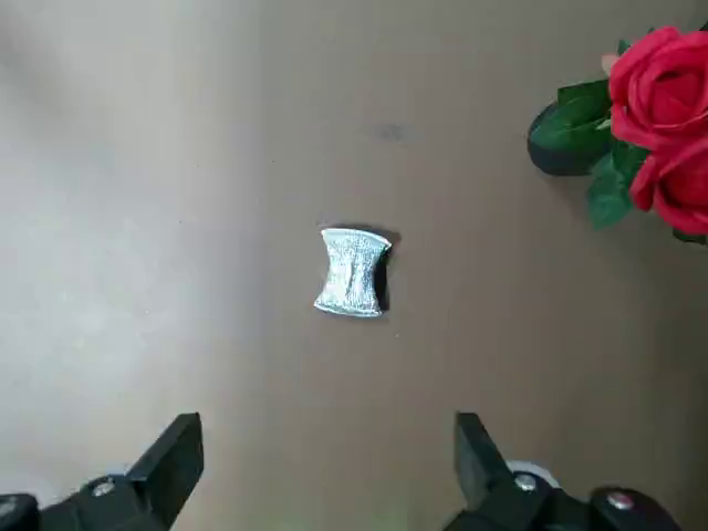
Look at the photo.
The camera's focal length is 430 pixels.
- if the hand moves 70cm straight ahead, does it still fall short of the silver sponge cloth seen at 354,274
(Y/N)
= N.
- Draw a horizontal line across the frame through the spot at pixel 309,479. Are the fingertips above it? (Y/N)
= Y.
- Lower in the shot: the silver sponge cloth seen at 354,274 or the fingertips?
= The fingertips.
